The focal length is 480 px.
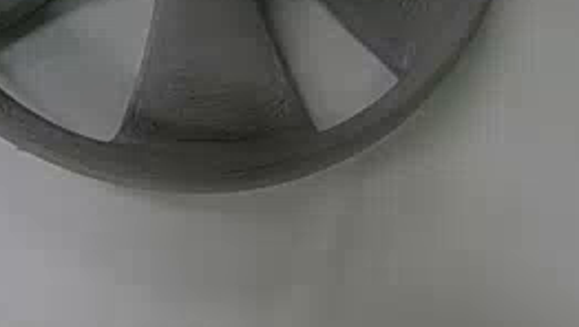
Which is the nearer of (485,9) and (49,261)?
(485,9)

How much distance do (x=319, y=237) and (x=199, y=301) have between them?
0.069 m

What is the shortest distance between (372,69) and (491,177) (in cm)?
8.9

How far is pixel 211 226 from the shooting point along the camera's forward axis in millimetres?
252

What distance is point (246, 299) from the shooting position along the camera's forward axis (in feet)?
0.822

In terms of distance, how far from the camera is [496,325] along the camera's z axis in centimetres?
25.2

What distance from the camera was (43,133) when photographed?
21.1 centimetres

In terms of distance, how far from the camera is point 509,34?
0.258 m

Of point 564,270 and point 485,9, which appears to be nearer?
point 485,9

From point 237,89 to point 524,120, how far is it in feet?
0.521

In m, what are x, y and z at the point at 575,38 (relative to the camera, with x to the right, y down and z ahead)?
(0.164, -0.072, 0.258)

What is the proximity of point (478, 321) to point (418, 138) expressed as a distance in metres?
0.106

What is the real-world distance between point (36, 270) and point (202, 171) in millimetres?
108

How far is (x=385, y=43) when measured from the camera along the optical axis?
242 millimetres

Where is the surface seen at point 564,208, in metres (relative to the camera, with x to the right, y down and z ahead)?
(0.155, 0.026, 0.254)

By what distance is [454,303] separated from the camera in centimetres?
25.2

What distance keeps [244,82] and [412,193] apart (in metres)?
0.106

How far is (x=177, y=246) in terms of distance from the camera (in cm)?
25.1

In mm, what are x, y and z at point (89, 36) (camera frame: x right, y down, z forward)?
(-101, -65, 255)

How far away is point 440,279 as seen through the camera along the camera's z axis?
0.252 m
